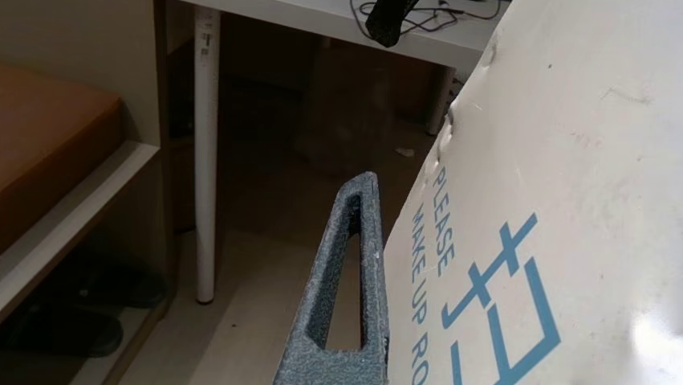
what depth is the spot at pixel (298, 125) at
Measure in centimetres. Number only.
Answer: 166.0
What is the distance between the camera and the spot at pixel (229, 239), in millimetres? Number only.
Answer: 1356
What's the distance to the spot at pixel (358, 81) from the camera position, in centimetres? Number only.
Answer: 155.2
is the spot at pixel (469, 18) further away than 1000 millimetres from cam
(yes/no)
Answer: no
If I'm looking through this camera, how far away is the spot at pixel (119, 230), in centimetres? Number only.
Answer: 104.5
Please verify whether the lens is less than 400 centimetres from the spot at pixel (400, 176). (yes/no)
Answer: yes
